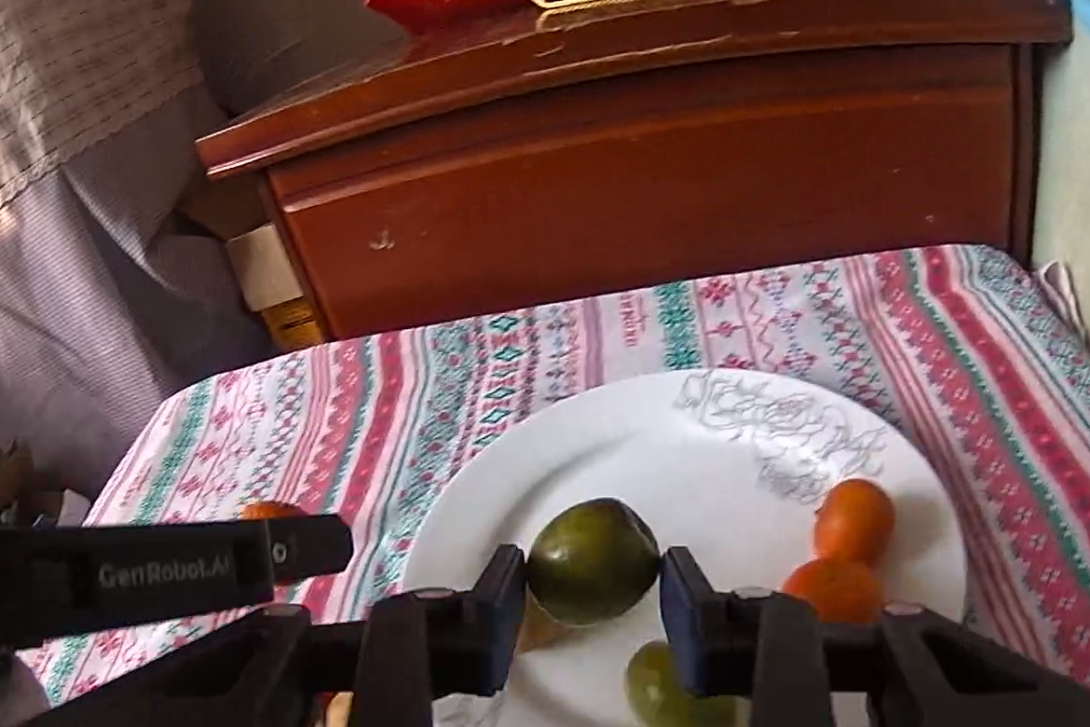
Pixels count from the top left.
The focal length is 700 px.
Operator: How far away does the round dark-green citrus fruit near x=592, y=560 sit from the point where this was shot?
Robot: Roughly 14.2 centimeters from the viewpoint.
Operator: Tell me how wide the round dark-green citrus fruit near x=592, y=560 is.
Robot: Just about 2.9 centimeters.
